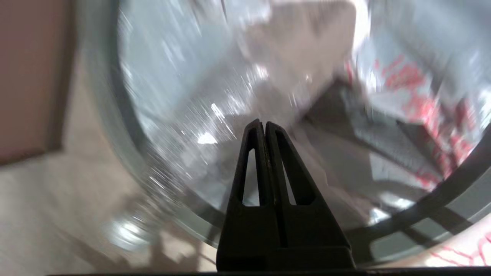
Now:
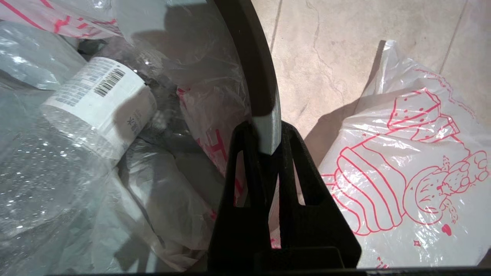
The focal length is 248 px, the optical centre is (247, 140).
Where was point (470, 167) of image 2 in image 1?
out of view
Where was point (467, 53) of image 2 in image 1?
out of view
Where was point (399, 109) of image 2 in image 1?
out of view
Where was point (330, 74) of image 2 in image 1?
out of view
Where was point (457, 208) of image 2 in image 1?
out of view
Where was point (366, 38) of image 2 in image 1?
out of view
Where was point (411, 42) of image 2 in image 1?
out of view
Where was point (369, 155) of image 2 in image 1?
out of view
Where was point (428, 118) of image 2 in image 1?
out of view
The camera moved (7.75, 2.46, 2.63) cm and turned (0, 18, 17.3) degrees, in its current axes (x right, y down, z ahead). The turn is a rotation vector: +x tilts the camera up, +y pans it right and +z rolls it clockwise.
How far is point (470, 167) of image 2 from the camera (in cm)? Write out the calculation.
Match in image 1: out of view, so can't triangulate
Estimated depth ≈ 35.4 cm
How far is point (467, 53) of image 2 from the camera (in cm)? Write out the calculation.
Match in image 1: out of view, so can't triangulate
Estimated depth ≈ 41.1 cm
